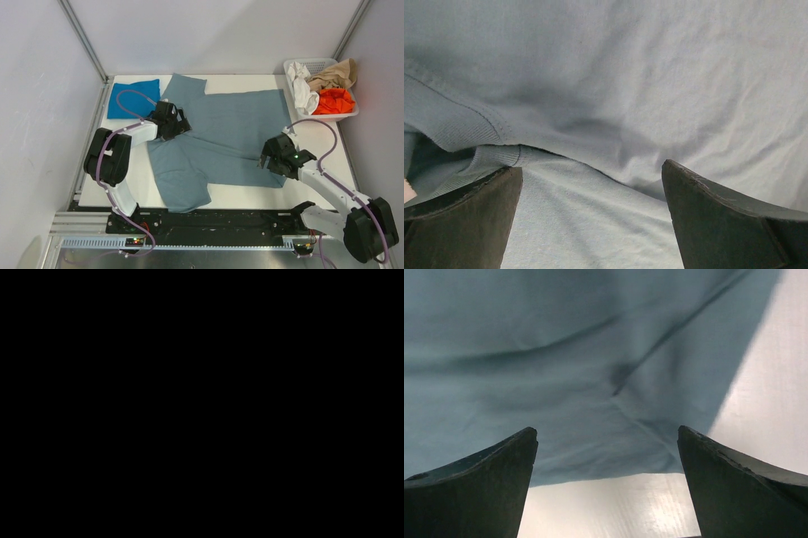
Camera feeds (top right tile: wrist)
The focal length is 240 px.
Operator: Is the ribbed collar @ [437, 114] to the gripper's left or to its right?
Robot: Left
